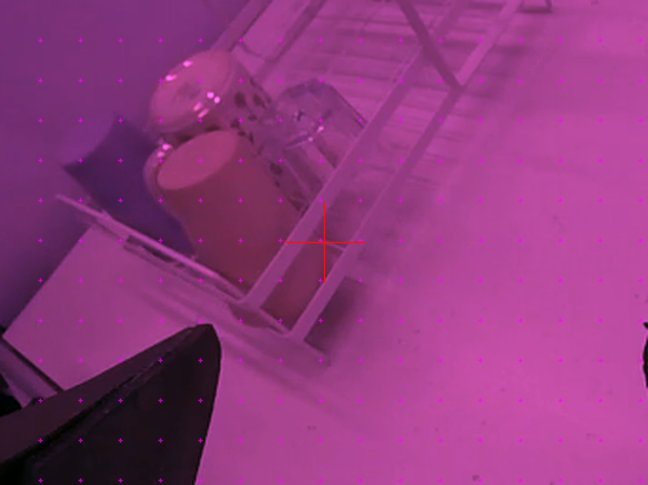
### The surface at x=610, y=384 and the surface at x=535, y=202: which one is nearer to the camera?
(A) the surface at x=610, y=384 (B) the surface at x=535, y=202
A

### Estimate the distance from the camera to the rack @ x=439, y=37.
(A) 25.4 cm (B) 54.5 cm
B

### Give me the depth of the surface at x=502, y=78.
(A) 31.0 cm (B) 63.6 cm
B

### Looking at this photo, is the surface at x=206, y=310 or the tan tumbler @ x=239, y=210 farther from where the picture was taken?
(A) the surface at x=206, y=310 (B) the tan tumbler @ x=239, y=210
A

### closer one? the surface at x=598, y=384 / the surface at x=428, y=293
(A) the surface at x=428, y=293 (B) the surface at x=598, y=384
B

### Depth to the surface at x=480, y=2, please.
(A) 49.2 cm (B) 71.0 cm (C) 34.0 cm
B

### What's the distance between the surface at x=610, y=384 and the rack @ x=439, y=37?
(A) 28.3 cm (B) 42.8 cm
A

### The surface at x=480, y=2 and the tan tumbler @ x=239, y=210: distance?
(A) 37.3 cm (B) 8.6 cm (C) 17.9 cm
A

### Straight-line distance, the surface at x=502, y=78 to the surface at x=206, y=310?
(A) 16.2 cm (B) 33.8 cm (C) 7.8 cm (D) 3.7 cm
B

